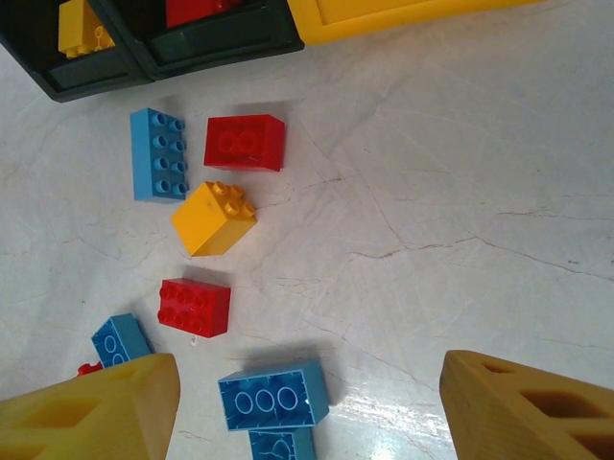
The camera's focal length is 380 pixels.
If each half of the frame held a separate inventory, which half's inventory, left or right, would be missing the blue brick at (118, 340)? -> right
To drag a cursor across this photo from the blue brick at (118, 340) to the red lego at (242, 143), which way would you move the mouse, left or right? -> right
If you stood in front of the camera, facing it, which way, right or left, would you turn your head to look straight at the yellow lego at (214, 218)? -> right
